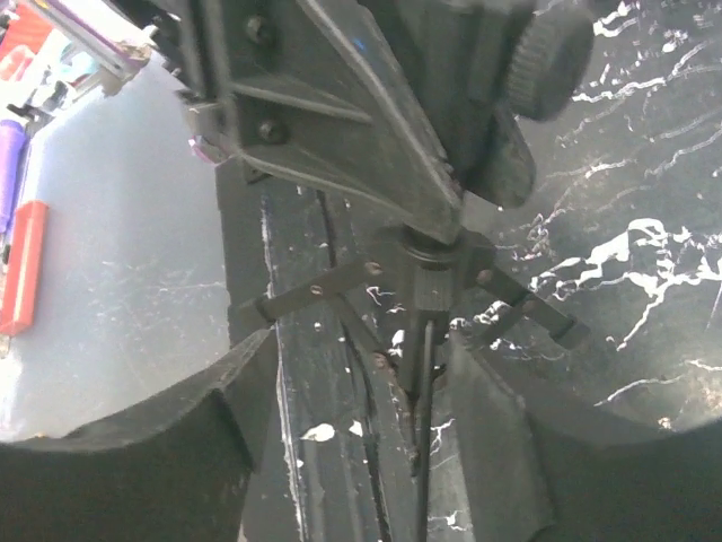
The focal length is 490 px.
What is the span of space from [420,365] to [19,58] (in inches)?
44.05

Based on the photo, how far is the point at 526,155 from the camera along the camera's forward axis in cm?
12.5

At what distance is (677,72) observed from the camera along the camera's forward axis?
34.8 cm

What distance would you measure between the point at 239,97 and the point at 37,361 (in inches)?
24.66

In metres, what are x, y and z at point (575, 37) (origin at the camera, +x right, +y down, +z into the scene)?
(0.041, -0.045, 0.093)

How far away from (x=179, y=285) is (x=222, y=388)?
473mm

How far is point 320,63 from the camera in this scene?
5.12 inches

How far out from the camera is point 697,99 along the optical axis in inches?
13.14

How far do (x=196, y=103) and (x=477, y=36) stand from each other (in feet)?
0.316

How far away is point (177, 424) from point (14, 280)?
76.0 centimetres

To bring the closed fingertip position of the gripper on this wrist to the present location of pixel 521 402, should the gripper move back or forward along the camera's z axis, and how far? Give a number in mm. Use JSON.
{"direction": "back", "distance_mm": 64}

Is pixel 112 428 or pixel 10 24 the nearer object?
pixel 112 428

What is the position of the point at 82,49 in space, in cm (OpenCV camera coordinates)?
(-43.1, -34.4, 76.2)

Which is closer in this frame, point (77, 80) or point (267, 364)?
point (267, 364)

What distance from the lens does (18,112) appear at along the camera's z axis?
2.953 ft

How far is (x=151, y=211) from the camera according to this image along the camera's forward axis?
0.616 meters

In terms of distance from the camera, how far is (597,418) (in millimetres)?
78

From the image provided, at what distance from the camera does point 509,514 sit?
0.085 metres

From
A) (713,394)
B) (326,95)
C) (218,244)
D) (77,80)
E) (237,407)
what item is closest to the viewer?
(237,407)

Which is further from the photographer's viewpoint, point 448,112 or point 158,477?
point 448,112

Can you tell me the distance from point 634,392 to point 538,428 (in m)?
0.262

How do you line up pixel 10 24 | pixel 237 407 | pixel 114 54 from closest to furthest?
1. pixel 237 407
2. pixel 114 54
3. pixel 10 24

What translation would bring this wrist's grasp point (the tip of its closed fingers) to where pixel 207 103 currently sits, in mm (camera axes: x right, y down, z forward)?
(-49, -74, 7)

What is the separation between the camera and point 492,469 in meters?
0.096

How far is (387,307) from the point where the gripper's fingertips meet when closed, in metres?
0.248

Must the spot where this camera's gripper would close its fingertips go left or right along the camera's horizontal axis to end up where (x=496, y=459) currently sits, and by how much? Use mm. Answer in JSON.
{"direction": "right", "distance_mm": 25}

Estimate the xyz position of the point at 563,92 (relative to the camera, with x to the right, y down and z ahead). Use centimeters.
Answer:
(4.2, -3.7, 10.1)
